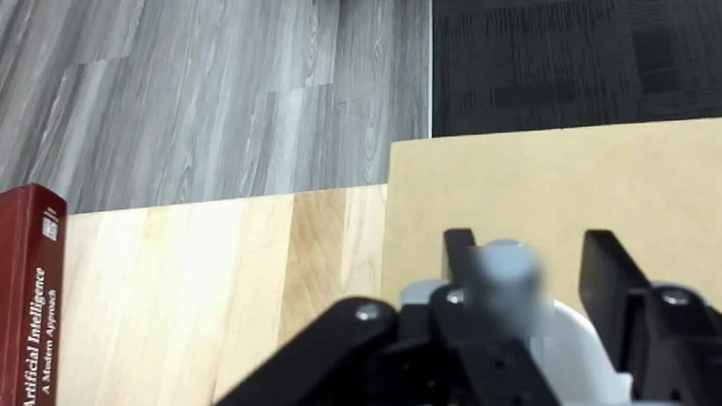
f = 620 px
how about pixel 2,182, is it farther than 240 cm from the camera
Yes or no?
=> No.
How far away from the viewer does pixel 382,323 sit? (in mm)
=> Approx. 116 mm.
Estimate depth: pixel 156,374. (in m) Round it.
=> Approx. 0.45 m.
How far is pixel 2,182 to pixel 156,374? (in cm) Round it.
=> Approx. 170 cm.
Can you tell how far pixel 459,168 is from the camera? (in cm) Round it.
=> Approx. 35 cm.
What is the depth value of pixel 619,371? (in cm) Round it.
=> Approx. 14 cm.
